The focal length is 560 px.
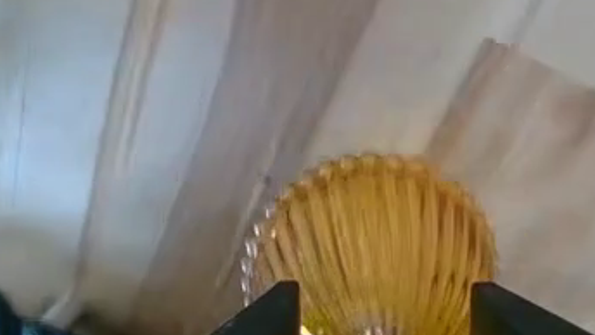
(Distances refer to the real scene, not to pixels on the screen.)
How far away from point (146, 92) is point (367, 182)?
0.291 ft

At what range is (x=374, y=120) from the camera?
18.1 centimetres

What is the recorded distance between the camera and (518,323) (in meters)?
0.081

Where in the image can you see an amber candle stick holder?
(374, 242)

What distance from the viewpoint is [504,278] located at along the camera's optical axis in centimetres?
19.3

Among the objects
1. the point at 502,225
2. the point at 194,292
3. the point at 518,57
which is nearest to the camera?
the point at 518,57

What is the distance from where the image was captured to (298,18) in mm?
174

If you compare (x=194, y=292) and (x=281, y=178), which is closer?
(x=281, y=178)

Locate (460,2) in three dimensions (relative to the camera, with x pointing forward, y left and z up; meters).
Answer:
(0.163, -0.047, 0.047)

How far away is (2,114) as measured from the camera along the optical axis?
0.680 ft

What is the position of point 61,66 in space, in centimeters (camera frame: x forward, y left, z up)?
(19.6, 7.8, 3.3)

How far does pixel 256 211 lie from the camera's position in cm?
20.2

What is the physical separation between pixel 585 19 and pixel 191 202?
0.461 ft

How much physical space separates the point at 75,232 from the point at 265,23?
0.112 metres

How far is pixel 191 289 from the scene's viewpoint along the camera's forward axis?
0.723 ft

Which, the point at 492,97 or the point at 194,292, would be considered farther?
the point at 194,292

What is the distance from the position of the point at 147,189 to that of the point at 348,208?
95mm

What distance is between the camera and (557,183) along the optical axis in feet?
0.579
